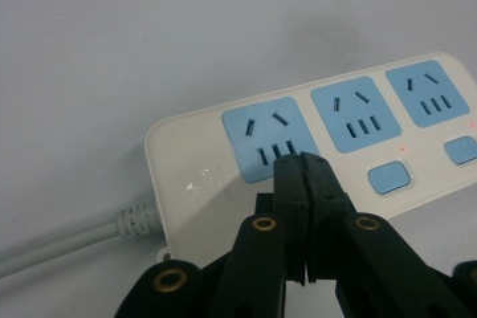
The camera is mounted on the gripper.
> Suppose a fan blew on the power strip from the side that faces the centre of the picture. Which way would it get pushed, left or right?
Right.
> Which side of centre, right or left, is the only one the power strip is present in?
Right.
